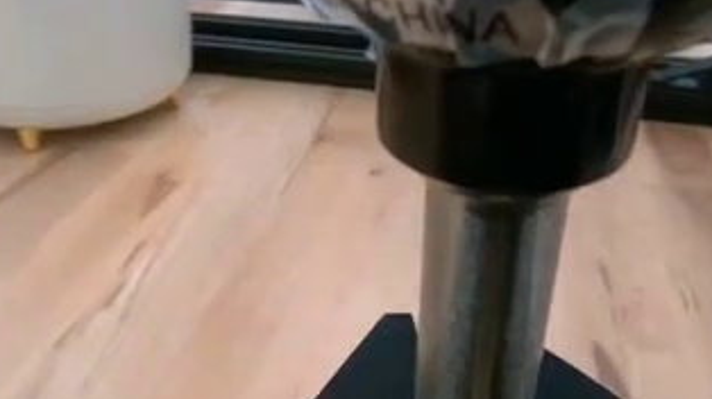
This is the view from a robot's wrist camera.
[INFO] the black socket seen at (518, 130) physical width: 10 mm
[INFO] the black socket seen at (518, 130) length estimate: 21 mm
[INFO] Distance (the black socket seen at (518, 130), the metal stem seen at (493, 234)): 10 mm
